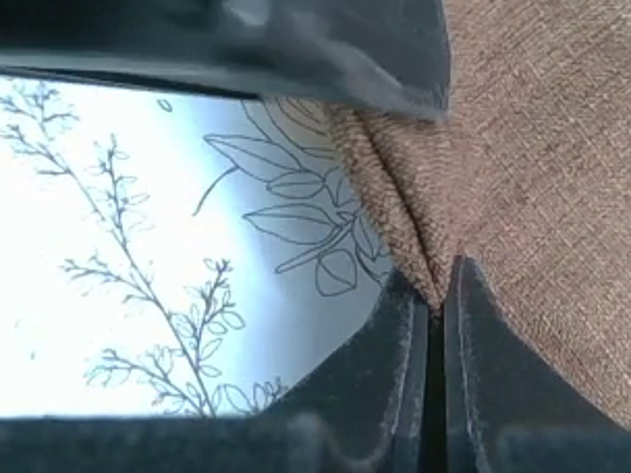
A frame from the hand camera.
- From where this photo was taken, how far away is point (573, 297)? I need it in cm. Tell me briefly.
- 16.1 centimetres.
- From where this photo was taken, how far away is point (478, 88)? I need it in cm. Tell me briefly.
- 15.8 centimetres.
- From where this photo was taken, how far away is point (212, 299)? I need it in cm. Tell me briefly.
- 16.9 centimetres.
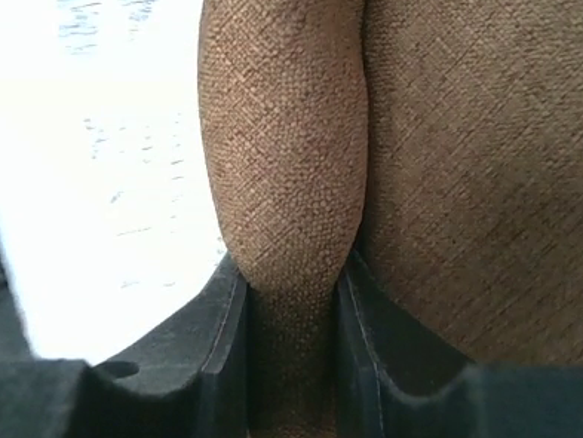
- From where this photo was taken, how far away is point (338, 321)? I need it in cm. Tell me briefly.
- 9.4 centimetres.
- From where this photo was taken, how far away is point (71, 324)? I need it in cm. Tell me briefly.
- 30.9 centimetres.
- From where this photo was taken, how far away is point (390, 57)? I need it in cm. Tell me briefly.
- 12.2 centimetres.
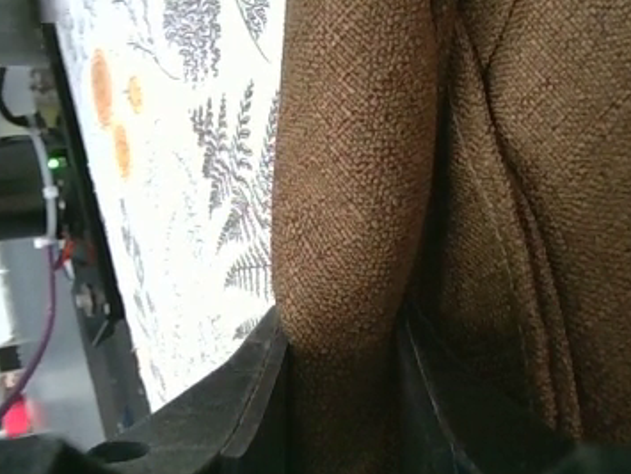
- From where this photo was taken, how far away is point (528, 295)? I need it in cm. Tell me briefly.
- 11.8 centimetres.
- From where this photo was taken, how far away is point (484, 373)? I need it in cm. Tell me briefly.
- 13.1 centimetres.
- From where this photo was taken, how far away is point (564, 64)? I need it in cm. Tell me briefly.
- 11.0 centimetres.
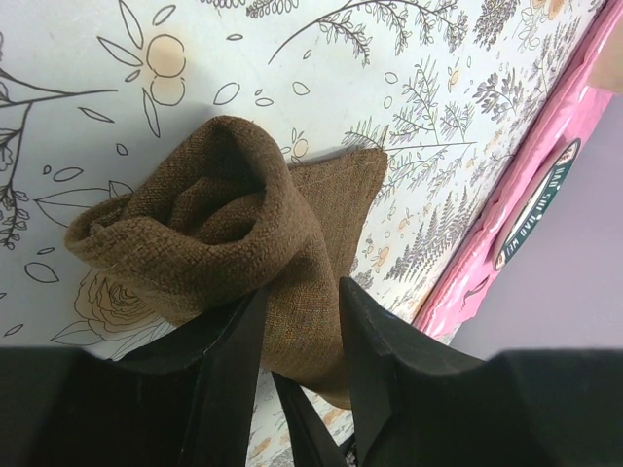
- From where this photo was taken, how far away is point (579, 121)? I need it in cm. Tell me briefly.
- 49.8 centimetres.
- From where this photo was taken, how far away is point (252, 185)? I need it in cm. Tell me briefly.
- 12.7 centimetres.
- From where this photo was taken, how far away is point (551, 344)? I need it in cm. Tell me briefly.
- 70.8 centimetres.
